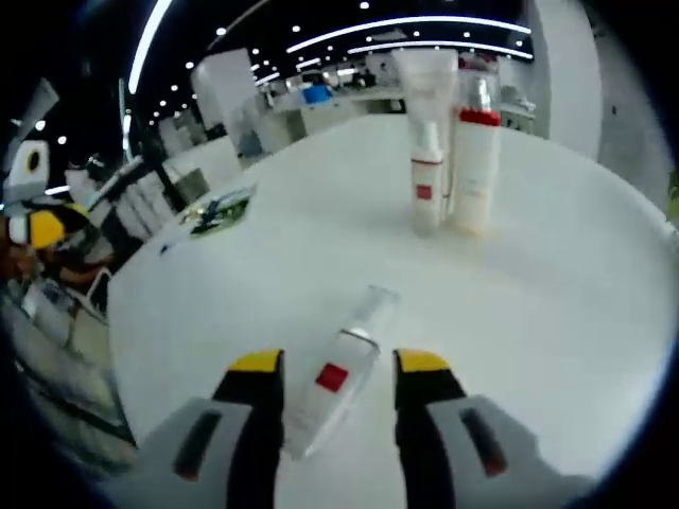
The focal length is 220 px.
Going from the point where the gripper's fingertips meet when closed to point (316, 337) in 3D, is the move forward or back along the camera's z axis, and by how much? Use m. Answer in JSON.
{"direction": "forward", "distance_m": 0.029}

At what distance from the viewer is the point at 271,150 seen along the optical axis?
3.37 m

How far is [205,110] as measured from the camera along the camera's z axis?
3293mm

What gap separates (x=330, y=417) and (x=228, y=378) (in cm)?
5.6

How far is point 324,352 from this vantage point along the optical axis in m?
0.15

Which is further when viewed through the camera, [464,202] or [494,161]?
[464,202]

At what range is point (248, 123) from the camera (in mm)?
3361

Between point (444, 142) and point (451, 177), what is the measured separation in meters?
0.04

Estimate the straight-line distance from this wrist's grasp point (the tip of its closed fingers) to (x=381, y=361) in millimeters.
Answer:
25

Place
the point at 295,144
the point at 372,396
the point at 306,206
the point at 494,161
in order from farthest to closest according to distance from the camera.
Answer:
the point at 295,144 > the point at 306,206 > the point at 494,161 > the point at 372,396

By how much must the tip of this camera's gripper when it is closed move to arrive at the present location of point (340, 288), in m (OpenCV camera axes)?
(-0.011, -0.025, 0.060)

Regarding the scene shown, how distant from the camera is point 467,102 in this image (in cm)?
13.1

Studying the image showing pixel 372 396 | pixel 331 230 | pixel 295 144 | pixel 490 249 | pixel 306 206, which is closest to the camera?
pixel 372 396

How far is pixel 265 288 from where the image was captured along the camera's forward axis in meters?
0.20

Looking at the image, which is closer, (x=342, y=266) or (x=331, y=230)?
(x=342, y=266)

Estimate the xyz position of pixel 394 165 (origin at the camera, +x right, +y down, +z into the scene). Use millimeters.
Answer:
(96, -153, 362)

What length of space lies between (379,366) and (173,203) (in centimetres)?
82.2

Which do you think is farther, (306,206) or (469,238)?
(306,206)

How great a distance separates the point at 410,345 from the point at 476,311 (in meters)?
0.06

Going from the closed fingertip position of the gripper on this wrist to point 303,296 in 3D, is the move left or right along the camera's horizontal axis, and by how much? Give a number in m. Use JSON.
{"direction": "left", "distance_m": 0.042}

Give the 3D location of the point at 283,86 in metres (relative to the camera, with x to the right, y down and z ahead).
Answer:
(-1.361, -4.077, 4.185)

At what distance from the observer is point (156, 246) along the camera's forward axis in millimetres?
336

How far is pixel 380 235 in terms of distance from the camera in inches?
9.03

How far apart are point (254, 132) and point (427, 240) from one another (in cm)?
424.3

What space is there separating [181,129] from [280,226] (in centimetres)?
560.2

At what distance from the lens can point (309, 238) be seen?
0.25 m

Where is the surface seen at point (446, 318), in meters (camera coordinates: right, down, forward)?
(0.079, 0.049, 0.147)
